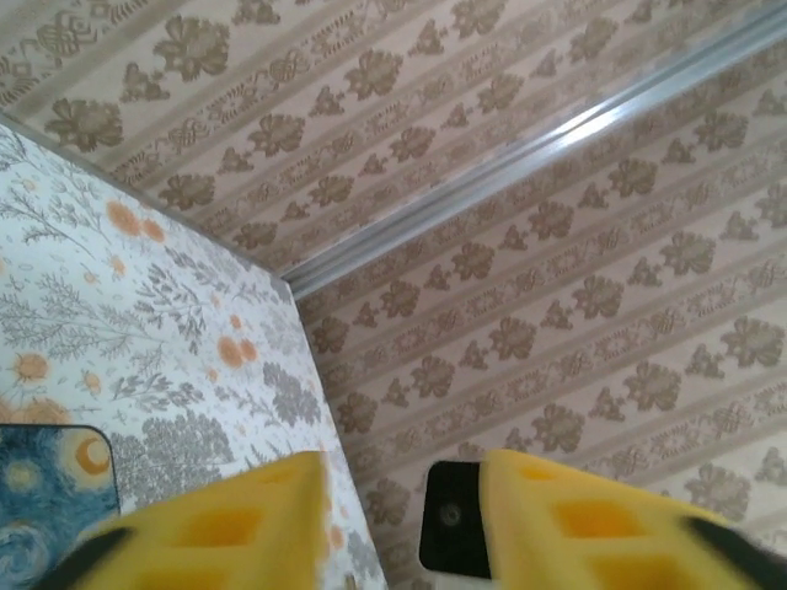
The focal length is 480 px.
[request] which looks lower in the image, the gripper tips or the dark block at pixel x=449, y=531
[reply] the dark block at pixel x=449, y=531
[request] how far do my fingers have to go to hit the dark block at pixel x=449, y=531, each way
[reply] 1.8 cm right, then 8.9 cm down, then 5.5 cm forward
